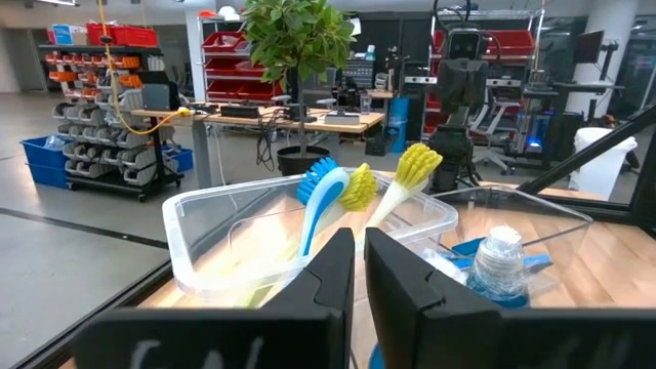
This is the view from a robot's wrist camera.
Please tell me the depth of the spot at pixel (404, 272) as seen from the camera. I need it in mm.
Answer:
74 mm.
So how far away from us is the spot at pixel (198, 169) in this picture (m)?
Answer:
2.985 m.
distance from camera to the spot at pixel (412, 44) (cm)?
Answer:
453.1 cm.
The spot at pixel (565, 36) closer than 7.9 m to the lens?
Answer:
Yep.
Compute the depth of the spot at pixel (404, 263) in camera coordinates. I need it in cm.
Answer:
7.8 cm.
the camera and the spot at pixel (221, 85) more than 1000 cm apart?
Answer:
Nope.
